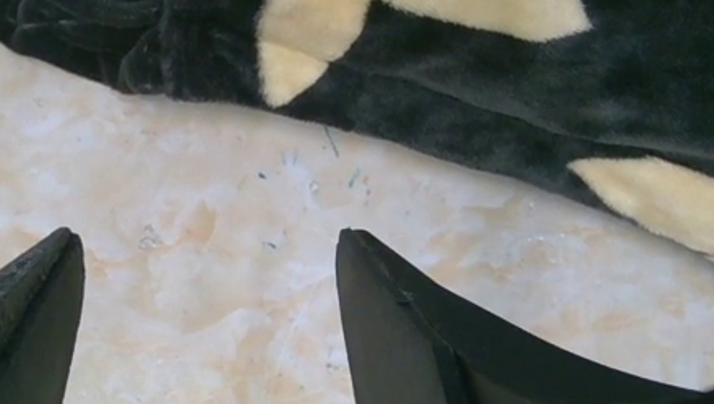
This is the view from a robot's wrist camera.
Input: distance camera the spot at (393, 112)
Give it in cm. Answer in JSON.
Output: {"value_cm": 30.6}
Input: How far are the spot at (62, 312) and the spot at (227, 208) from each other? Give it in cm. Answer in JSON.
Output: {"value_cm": 21.2}
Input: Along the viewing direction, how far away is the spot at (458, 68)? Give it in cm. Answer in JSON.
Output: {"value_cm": 27.2}
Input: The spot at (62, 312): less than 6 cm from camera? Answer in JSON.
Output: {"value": false}
